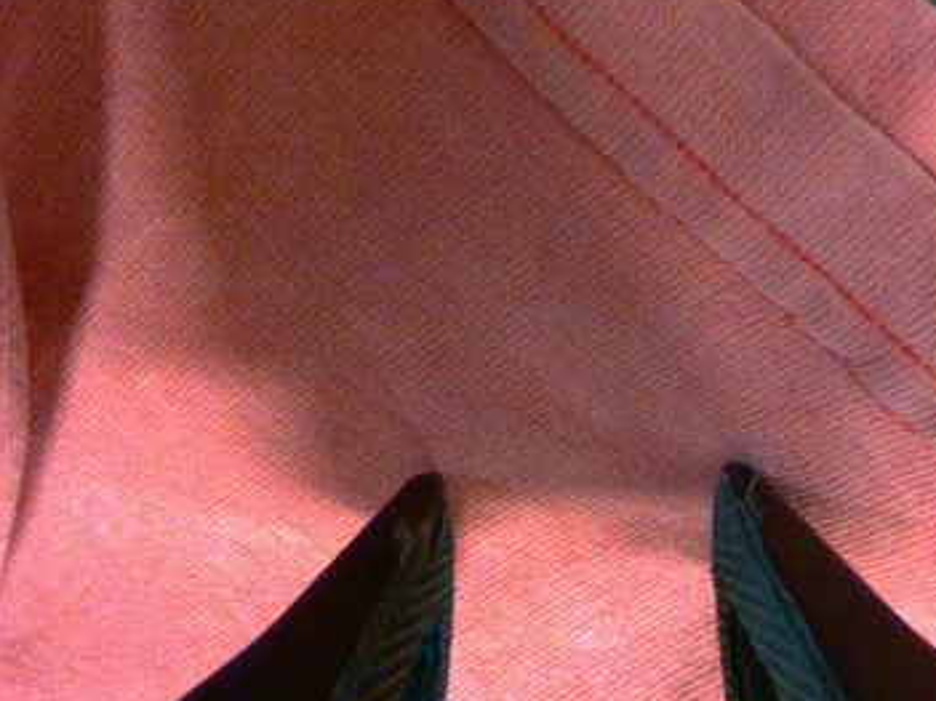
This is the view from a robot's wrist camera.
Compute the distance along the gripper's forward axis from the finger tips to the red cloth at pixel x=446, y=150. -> About 0.008 meters
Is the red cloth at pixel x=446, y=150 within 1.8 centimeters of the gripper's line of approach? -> No
